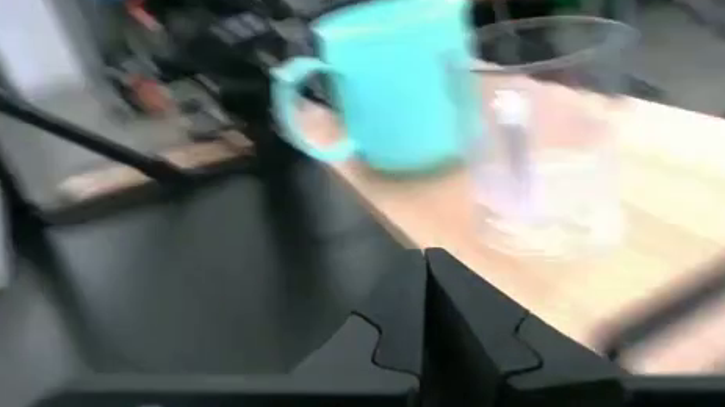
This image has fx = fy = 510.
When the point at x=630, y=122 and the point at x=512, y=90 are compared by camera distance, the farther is the point at x=630, y=122.
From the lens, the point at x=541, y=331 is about 6.9 cm away.
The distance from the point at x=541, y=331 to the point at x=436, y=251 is 3.7 cm.
